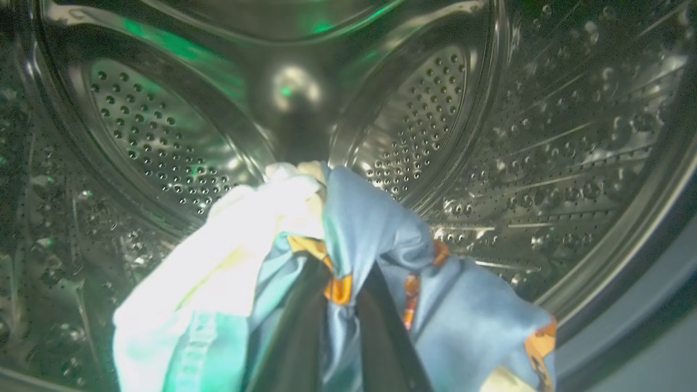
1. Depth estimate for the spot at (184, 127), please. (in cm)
30.8 cm
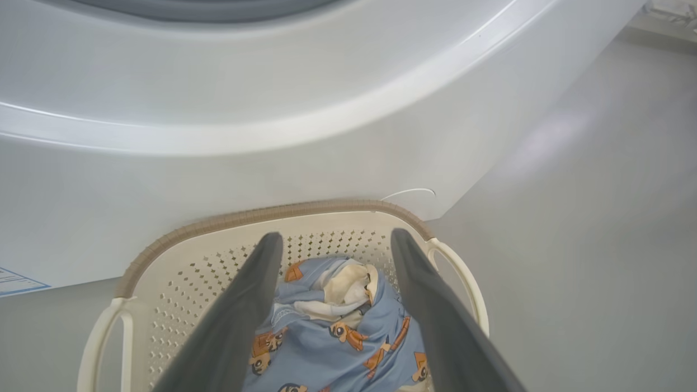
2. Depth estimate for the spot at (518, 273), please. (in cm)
44.9 cm
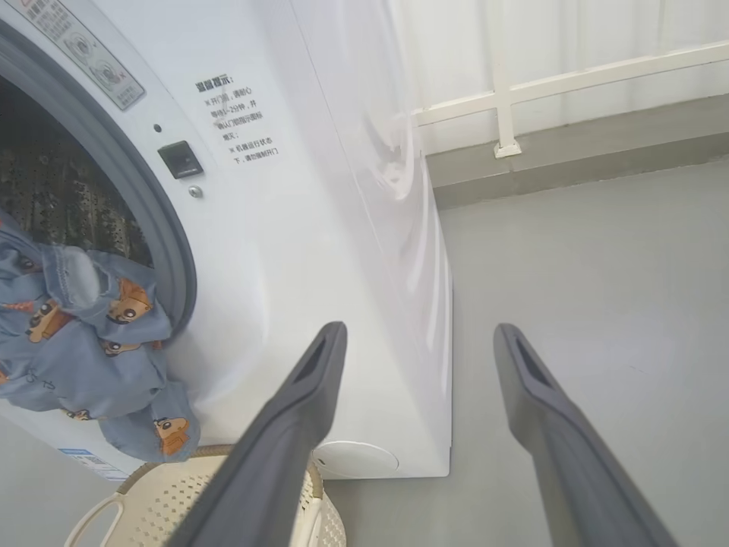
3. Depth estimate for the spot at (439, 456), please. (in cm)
42.8 cm
